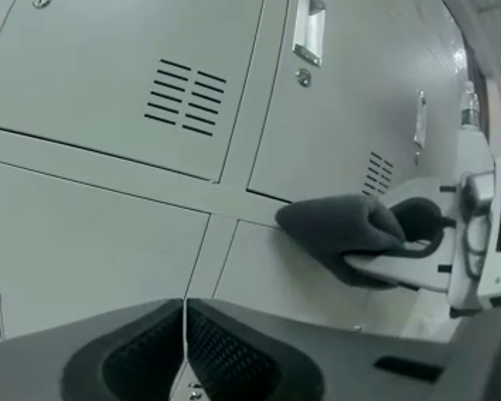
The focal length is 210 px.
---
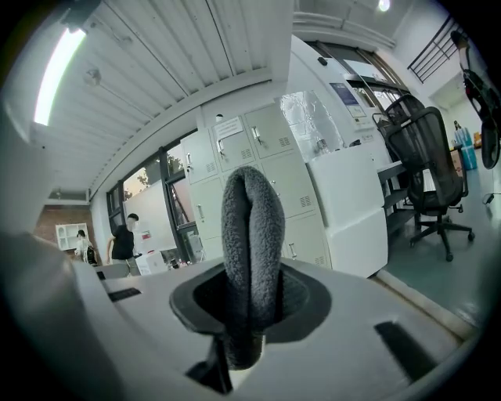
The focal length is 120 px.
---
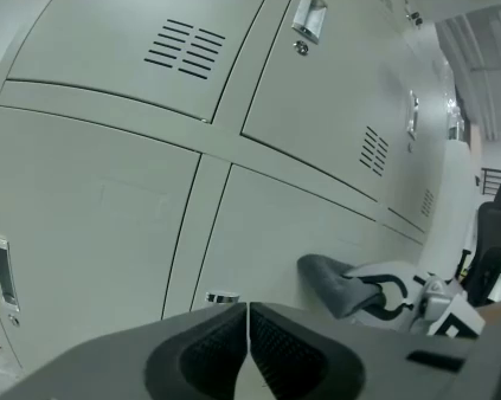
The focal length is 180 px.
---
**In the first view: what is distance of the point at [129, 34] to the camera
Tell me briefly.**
Around 14.0 cm.

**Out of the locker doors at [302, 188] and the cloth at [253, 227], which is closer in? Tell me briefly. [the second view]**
It looks like the cloth is nearer.

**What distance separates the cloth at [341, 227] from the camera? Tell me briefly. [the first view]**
I'd estimate 16.6 cm.

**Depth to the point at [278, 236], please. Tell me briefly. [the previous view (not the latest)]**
About 7.6 cm from the camera.

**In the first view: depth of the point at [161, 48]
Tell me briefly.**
It's roughly 15.6 cm from the lens.

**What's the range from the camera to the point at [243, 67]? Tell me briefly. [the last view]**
About 16.6 cm from the camera.

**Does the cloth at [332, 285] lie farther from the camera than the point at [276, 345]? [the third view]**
yes

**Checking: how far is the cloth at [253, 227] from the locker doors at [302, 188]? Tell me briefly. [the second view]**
Looks like 75.7 cm.

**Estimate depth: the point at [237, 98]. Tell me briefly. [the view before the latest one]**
The point at [237, 98] sits about 130.1 cm away.

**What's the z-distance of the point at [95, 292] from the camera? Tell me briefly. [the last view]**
Depth: 14.0 cm.

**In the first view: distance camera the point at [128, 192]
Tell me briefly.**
It's 16.5 cm away.

